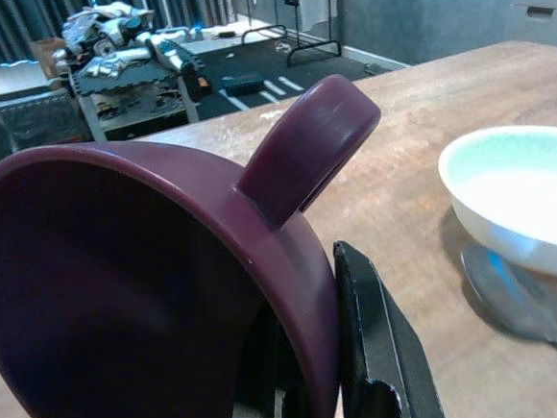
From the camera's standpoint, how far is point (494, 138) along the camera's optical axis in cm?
29.4

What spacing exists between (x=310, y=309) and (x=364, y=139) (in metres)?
0.033

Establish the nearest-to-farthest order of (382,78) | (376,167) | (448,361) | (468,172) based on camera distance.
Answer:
(448,361), (468,172), (376,167), (382,78)

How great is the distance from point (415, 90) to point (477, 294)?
37.4cm

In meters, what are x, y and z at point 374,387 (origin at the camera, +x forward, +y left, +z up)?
(0.064, -0.016, -0.029)

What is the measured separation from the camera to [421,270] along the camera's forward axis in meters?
0.254

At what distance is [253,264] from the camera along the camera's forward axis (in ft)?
0.207

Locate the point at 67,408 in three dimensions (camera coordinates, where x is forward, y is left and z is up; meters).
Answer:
(0.109, 0.058, -0.055)

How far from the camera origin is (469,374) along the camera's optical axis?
0.640 feet

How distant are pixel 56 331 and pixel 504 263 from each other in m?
0.237

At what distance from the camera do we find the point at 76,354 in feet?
0.384

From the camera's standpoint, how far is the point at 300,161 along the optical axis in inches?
2.82

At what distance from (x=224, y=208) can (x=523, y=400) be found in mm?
192

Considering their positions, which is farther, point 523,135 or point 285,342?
point 523,135

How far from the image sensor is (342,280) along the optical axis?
0.087m

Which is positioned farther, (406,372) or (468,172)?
(468,172)

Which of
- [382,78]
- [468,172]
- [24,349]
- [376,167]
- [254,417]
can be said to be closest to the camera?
[254,417]

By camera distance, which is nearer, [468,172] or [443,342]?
[443,342]

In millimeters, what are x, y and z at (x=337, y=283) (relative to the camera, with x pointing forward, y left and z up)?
(89, -13, -17)

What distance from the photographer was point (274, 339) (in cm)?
7.3

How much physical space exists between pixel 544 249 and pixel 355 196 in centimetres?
15.2

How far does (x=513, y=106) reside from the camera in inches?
17.98

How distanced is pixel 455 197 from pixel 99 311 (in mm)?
212
